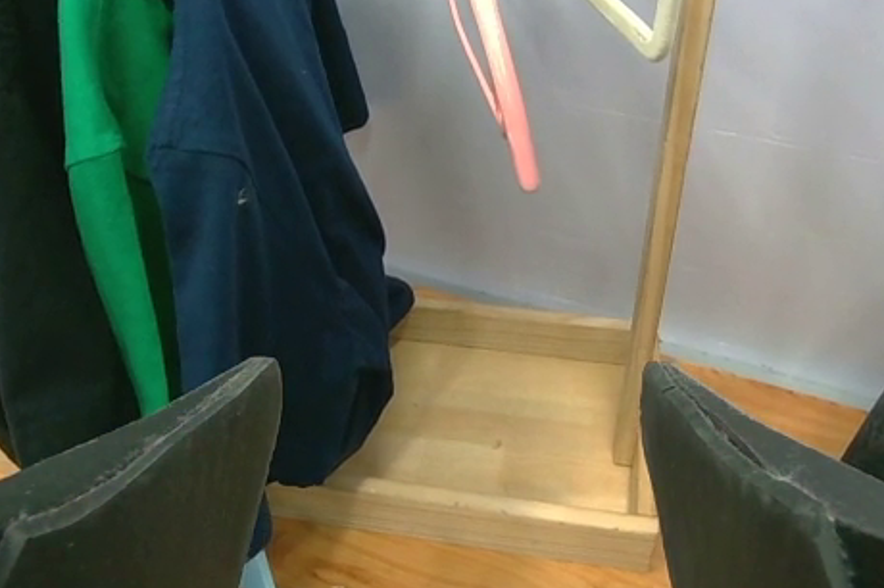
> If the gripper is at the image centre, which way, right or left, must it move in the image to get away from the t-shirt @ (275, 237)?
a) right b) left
a
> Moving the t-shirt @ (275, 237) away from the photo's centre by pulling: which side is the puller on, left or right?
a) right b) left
b
